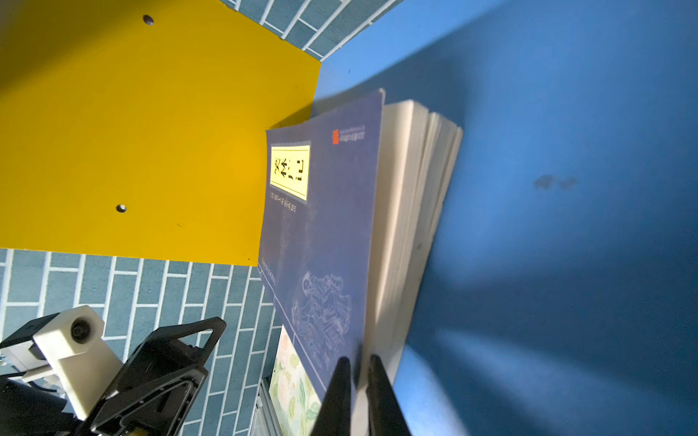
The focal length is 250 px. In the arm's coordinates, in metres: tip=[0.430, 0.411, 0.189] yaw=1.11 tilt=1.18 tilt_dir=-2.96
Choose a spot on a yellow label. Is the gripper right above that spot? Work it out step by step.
Yellow label: pixel (289, 158)
Going straight down, the gripper lands at: (401, 362)
Error right in the image: about -0.058 m
Error up in the image: about 0.119 m
Image right, in the arm's axes = (cos(yaw), sin(yaw)) = (cos(1.11), sin(1.11)) = (0.445, 0.896)
Image up, in the arm's axes = (-sin(yaw), cos(yaw)) = (-0.896, 0.445)
Move = error right * image right + error up * image up = -0.058 * (0.445, 0.896) + 0.119 * (-0.896, 0.445) = (-0.132, 0.001) m
Goal = tip + move = (0.430, 0.411) + (-0.132, 0.001) = (0.298, 0.412) m
Distance to move = sqrt((-0.132)^2 + 0.001^2) = 0.132 m
Lined up (within 0.02 m)? 0.132 >= 0.02, so no
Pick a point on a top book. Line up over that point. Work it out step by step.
Top book: pixel (360, 167)
Going straight down, the gripper lands at: (401, 362)
Error right in the image: about 0.025 m, ignoring height (the point only appears left of the landing spot because of the viewpoint)
Error up in the image: about 0.067 m
Image right, in the arm's axes = (cos(yaw), sin(yaw)) = (cos(1.11), sin(1.11)) = (0.445, 0.896)
Image up, in the arm's axes = (-sin(yaw), cos(yaw)) = (-0.896, 0.445)
Move = error right * image right + error up * image up = 0.025 * (0.445, 0.896) + 0.067 * (-0.896, 0.445) = (-0.049, 0.052) m
Goal = tip + move = (0.430, 0.411) + (-0.049, 0.052) = (0.381, 0.463) m
Distance to move = sqrt((-0.049)^2 + 0.052^2) = 0.071 m
Lined up already (within 0.02 m)? 0.071 >= 0.02, so no
